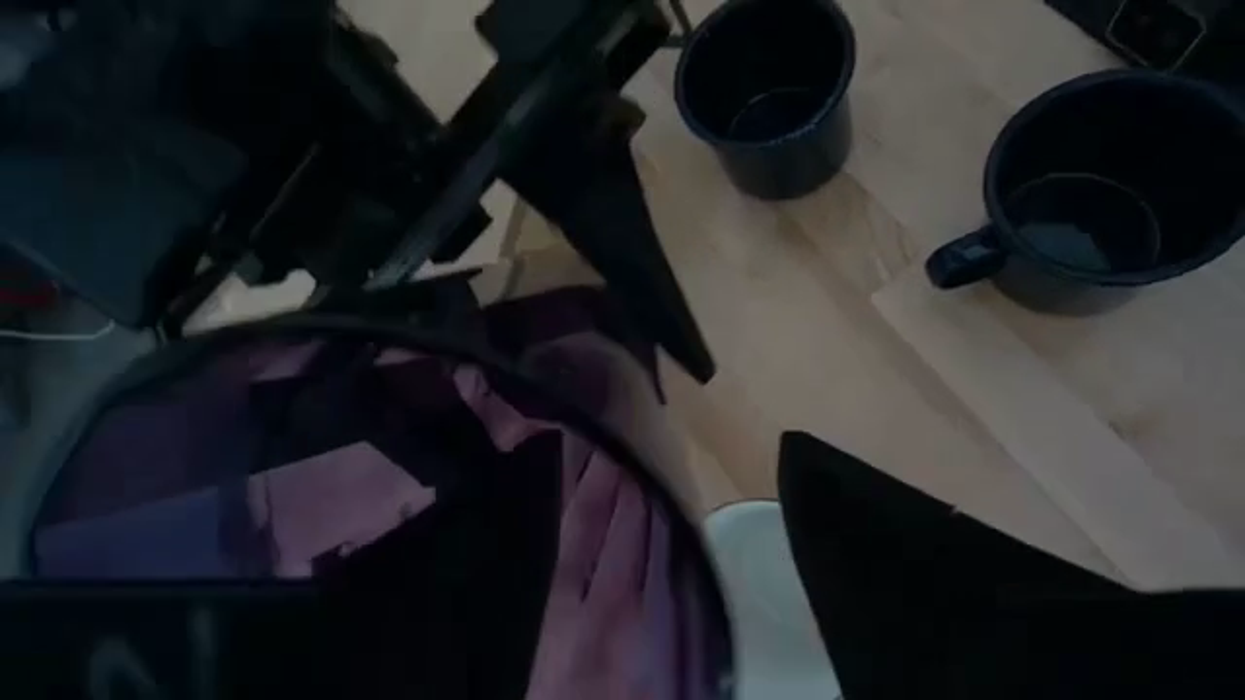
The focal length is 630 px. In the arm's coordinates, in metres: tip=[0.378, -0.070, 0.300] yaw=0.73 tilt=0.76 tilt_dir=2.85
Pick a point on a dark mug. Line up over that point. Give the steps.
Dark mug: at (1117, 156)
Spot straight below the gripper: (871, 514)
Error right in the image ≈ 0.146 m
Error up in the image ≈ 0.182 m
Image right, in the arm's axes = (cos(yaw), sin(yaw)) = (cos(0.73), sin(0.73)) = (0.745, 0.667)
Image up, in the arm's axes = (-sin(yaw), cos(yaw)) = (-0.667, 0.745)
Move = error right × image right + error up × image up = 0.146 × (0.745, 0.667) + 0.182 × (-0.667, 0.745) = (-0.013, 0.233) m
Target = tip + move = (0.378, -0.070) + (-0.013, 0.233) = (0.365, 0.163) m
Length of the move = √((-0.013)² + 0.233²) = 0.233 m
Lined up already (within 0.02 m)? 0.233 ≥ 0.02, so no
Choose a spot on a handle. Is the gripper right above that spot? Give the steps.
Handle: at (969, 259)
Spot straight below the gripper: (871, 514)
Error right in the image ≈ 0.067 m
Error up in the image ≈ 0.123 m
Image right, in the arm's axes = (cos(yaw), sin(yaw)) = (cos(0.73), sin(0.73)) = (0.745, 0.667)
Image up, in the arm's axes = (-sin(yaw), cos(yaw)) = (-0.667, 0.745)
Move = error right × image right + error up × image up = 0.067 × (0.745, 0.667) + 0.123 × (-0.667, 0.745) = (-0.032, 0.136) m
Target = tip + move = (0.378, -0.070) + (-0.032, 0.136) = (0.346, 0.066) m
Length of the move = √((-0.032)² + 0.136²) = 0.140 m
Lined up (within 0.02 m)? 0.140 ≥ 0.02, so no
